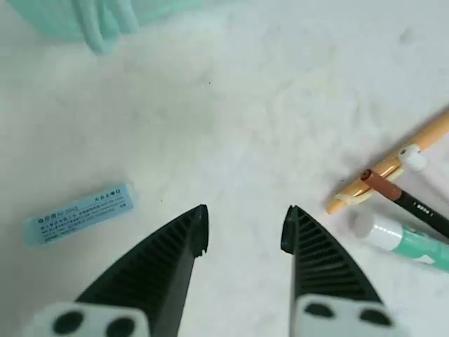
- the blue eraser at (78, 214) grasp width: 1.7 cm
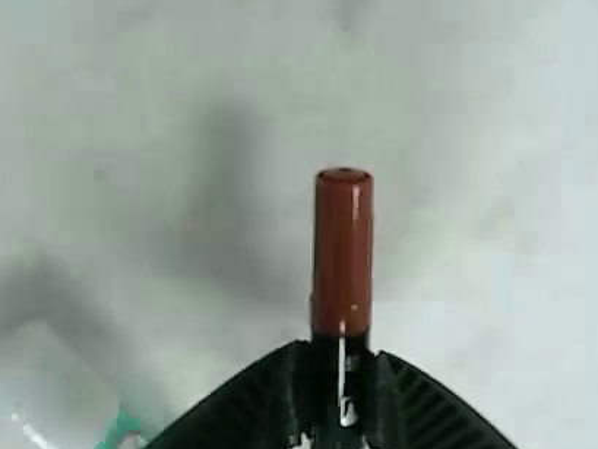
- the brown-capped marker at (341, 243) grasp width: 1.1 cm
